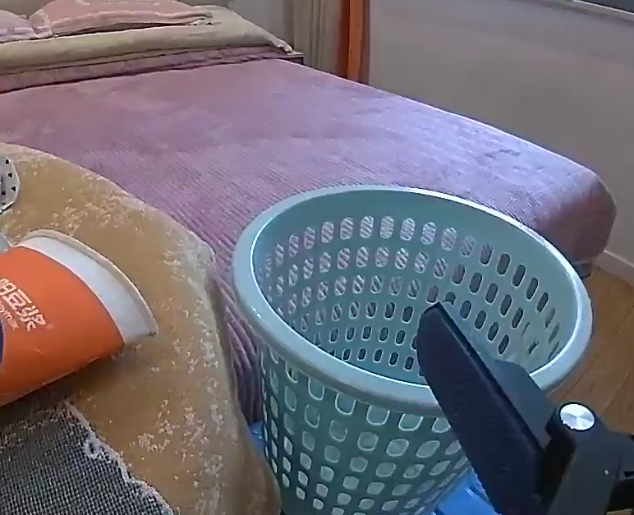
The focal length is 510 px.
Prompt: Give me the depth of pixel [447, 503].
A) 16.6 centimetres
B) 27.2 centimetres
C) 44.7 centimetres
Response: C

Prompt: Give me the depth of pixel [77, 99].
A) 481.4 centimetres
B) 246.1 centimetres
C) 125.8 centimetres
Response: C

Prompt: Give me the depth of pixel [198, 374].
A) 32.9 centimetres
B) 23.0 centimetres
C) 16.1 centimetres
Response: B

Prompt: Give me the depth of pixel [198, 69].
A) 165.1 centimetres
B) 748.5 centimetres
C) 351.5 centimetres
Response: A

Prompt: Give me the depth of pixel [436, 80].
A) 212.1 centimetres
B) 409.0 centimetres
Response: A

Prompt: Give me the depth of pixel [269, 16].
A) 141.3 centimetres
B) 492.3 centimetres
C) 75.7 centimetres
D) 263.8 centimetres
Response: D

